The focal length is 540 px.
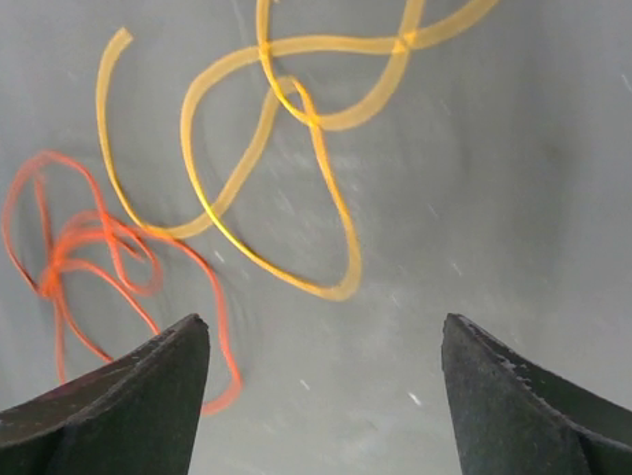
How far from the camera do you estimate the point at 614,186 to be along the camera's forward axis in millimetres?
172

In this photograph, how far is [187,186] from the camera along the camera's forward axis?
10.15 inches

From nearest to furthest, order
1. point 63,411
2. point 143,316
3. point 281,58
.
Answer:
point 63,411, point 281,58, point 143,316

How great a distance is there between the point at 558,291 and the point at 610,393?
0.139 ft

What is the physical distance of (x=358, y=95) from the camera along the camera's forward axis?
206 millimetres

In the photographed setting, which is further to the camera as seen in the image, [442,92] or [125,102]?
[125,102]

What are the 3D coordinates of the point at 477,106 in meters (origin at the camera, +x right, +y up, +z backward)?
(0.057, 0.046, -0.186)

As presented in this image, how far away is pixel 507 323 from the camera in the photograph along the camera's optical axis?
0.201m

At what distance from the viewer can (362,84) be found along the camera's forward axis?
0.204 metres

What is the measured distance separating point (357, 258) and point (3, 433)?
165 mm

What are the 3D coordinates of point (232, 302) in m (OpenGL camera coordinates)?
(-0.041, -0.032, -0.264)

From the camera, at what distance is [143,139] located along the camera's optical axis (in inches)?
10.36

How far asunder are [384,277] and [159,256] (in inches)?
4.82

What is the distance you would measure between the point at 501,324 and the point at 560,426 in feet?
0.439

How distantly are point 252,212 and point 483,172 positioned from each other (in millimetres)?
103

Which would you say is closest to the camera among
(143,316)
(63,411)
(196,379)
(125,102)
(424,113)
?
(63,411)

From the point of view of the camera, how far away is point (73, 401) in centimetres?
8.6

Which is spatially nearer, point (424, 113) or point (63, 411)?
point (63, 411)

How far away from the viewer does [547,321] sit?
19.4cm

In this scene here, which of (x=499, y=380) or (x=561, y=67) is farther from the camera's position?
(x=561, y=67)

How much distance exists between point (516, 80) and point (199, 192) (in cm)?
14.7

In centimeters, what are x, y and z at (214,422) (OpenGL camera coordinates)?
(-5.5, -10.1, -29.2)

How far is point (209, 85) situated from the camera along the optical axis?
23.7 cm
